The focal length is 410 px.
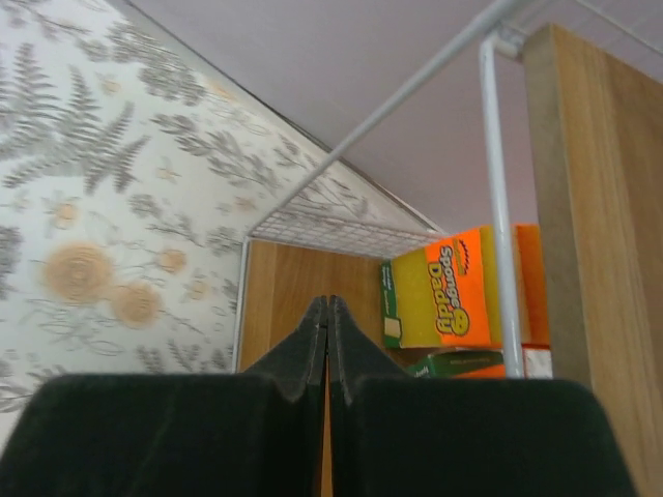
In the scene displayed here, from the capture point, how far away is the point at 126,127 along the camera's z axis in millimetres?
294

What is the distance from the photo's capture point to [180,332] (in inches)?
11.04

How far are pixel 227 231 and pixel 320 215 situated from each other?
8.0 centimetres

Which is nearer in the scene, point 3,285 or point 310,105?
point 3,285

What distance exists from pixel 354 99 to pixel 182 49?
0.146 meters

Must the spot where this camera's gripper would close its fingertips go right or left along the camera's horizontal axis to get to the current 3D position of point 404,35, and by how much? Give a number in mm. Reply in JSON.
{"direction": "right", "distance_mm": 47}

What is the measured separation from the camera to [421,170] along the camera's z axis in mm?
352

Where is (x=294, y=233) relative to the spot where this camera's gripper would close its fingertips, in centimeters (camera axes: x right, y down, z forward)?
(-2.9, -3.5, 18.3)

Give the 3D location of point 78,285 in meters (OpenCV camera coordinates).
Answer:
(-0.164, 0.021, 0.261)

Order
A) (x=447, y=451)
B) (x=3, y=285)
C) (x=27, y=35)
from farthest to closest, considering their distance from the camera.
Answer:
(x=27, y=35) > (x=3, y=285) > (x=447, y=451)

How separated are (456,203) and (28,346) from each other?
340mm

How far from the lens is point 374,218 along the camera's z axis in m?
0.369

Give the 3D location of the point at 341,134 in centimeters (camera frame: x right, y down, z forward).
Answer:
(0.8, -10.3, 35.3)

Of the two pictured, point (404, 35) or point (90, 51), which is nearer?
point (404, 35)

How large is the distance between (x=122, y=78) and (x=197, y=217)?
11.8 cm

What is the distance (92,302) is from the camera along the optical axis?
0.859ft

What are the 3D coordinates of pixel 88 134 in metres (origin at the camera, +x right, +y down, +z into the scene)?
(-0.170, -0.083, 0.282)

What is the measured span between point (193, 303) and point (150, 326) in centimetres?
3.1

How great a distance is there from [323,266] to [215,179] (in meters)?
0.108

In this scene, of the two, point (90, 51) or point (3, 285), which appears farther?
point (90, 51)

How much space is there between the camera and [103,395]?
0.033 metres

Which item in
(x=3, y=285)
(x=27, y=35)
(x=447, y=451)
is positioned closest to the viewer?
(x=447, y=451)

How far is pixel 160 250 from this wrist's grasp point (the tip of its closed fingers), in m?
0.183

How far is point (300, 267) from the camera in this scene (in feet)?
1.042

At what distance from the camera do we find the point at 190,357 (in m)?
0.280

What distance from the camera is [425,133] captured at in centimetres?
31.5

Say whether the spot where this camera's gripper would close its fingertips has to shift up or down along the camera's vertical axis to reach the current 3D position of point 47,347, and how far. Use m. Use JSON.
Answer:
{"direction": "down", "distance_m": 0.039}
